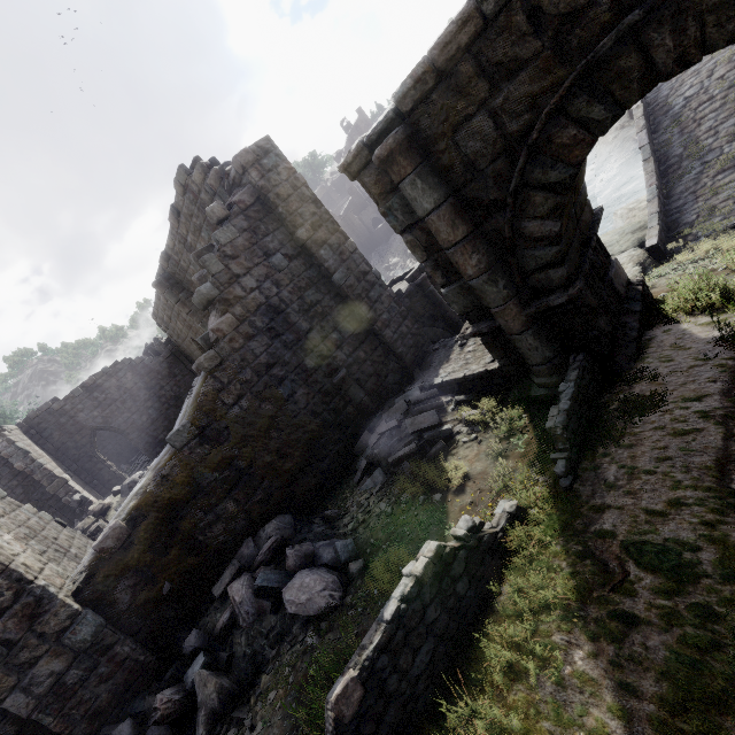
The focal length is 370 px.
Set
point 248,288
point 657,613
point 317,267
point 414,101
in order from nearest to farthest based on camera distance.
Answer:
1. point 657,613
2. point 414,101
3. point 248,288
4. point 317,267

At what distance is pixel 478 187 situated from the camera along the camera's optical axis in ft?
17.7

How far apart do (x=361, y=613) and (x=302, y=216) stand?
29.0 feet

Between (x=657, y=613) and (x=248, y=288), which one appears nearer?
(x=657, y=613)

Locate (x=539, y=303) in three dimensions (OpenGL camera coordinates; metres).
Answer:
(2.76, 1.03, -5.92)

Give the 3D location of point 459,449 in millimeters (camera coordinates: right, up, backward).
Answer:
(1840, -1634, -7312)

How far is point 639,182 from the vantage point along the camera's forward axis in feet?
65.3

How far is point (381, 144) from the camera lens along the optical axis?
17.4ft

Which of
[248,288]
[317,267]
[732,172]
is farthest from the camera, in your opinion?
[732,172]

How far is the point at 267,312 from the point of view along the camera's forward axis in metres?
9.07

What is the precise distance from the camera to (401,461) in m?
7.91

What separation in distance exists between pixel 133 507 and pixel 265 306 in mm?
5046

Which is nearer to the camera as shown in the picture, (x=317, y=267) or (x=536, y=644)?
(x=536, y=644)

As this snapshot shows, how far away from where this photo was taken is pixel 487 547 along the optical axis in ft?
14.6

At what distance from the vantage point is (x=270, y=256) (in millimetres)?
9336

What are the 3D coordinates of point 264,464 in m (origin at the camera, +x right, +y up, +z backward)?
(-2.33, -2.20, -8.32)

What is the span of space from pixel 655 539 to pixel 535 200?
14.1 feet

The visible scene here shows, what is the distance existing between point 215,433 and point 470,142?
7137mm

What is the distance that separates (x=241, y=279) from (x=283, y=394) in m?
2.94

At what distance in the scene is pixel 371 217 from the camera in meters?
51.0

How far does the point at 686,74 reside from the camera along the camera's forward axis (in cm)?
1387

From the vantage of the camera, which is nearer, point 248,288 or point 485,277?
point 485,277

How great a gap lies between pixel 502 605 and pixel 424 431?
14.6 ft
